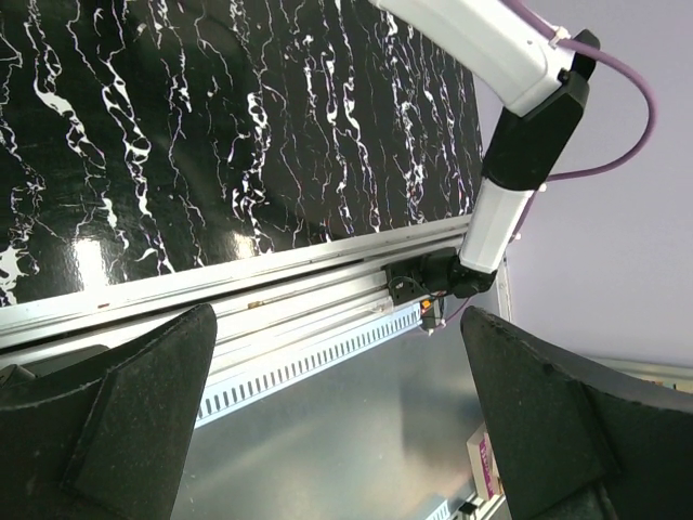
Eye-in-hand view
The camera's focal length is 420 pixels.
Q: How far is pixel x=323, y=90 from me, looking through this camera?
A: ~24.0 in
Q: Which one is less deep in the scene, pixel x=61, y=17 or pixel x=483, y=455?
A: Pixel x=61, y=17
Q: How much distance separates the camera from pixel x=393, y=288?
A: ~26.9 in
